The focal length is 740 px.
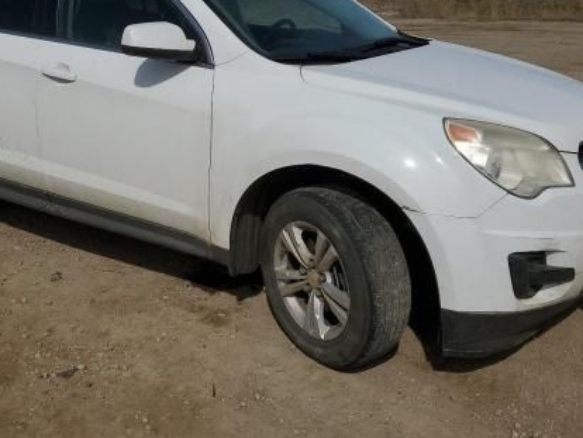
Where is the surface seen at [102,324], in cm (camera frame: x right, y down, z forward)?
(-96, 53, 373)

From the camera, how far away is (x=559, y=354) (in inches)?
140

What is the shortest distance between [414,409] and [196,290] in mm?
1473

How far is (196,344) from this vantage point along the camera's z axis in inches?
141

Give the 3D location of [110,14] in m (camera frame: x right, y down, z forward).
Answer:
(-0.95, -1.07, 3.78)

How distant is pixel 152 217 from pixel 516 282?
5.82 feet

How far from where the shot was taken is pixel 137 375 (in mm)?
3304

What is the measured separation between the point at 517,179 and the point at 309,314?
1.10 meters

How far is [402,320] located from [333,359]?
366 millimetres

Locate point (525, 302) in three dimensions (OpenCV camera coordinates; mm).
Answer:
(905, 318, 2946)

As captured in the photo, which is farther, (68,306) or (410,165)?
(68,306)

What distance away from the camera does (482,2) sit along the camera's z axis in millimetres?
26133

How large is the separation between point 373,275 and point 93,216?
1688 mm

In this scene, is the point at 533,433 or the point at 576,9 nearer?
the point at 533,433

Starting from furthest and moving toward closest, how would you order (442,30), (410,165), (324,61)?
(442,30) > (324,61) > (410,165)

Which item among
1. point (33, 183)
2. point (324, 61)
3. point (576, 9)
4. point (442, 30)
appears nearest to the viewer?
point (324, 61)

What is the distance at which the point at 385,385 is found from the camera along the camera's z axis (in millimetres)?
3298

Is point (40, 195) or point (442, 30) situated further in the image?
point (442, 30)

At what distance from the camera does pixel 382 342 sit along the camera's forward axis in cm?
315

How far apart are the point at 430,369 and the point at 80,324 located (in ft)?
5.64

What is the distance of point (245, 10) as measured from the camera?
3.65 meters

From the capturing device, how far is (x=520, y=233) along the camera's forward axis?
2.83m

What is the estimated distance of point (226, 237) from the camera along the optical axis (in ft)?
11.4
